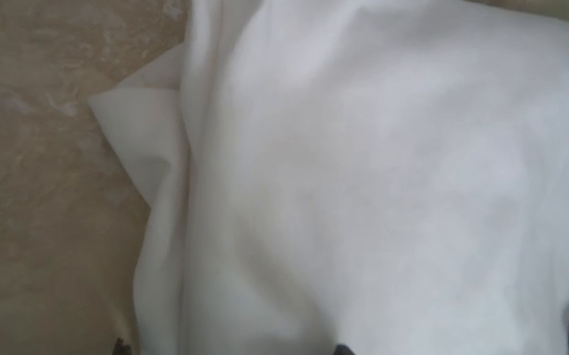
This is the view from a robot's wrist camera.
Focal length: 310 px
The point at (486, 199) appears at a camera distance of 12.0 centimeters.
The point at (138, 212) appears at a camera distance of 9.8 centimeters.
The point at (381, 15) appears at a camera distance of 11.2 centimeters.
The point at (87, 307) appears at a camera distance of 9.0 centimeters.
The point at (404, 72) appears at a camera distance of 10.9 centimeters.
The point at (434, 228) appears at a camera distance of 11.2 centimeters.
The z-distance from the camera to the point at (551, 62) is 13.5 centimeters.
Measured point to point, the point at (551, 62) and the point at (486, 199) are 5.8 centimeters apart.
